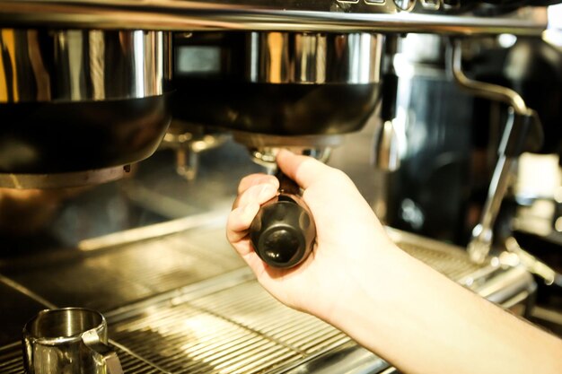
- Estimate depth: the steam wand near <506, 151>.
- ~92.2 cm
